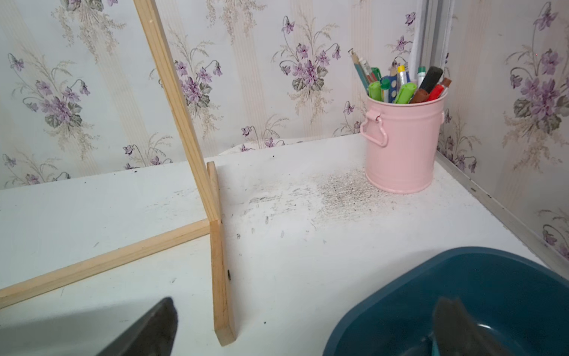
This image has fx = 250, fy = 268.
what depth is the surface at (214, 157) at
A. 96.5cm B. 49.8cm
B
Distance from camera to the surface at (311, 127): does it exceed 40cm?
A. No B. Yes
B
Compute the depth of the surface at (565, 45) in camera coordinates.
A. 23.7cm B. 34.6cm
A
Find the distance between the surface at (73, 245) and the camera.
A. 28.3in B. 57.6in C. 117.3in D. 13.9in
D
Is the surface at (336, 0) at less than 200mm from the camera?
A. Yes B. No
B
